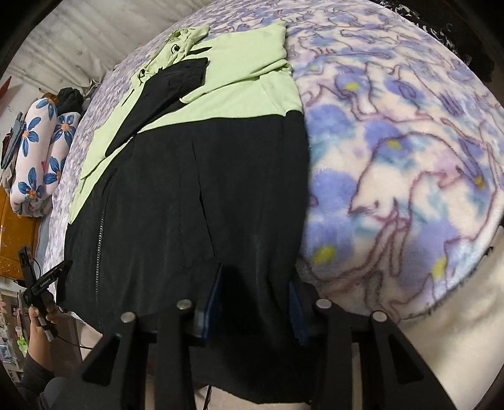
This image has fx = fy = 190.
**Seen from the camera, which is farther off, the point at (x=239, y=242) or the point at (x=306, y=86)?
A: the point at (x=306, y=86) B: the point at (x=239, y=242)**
A

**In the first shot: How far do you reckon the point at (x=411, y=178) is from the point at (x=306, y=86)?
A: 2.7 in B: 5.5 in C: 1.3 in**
B

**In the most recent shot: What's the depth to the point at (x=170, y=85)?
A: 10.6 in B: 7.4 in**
A

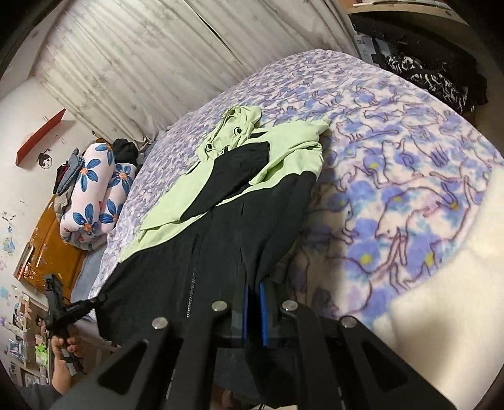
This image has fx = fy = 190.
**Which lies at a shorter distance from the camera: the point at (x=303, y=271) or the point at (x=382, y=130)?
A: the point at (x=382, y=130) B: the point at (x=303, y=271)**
B

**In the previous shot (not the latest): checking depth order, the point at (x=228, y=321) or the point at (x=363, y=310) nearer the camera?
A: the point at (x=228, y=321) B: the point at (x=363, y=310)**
B

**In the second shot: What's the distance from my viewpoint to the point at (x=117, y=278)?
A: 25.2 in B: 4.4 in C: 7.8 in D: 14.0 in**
D

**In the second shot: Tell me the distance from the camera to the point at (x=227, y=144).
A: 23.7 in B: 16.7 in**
A

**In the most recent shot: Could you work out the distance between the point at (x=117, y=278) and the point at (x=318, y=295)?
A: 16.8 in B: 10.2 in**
A

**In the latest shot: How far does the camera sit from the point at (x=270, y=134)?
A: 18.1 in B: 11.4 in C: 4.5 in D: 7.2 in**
A

